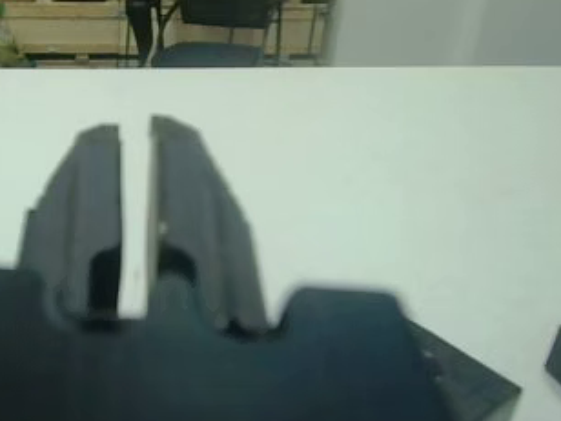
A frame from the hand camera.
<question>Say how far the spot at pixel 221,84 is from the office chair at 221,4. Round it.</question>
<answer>approx 198 centimetres</answer>
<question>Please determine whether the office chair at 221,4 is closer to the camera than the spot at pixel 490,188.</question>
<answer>No.</answer>
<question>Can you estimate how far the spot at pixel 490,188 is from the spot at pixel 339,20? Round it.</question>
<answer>Roughly 267 centimetres in a straight line.</answer>
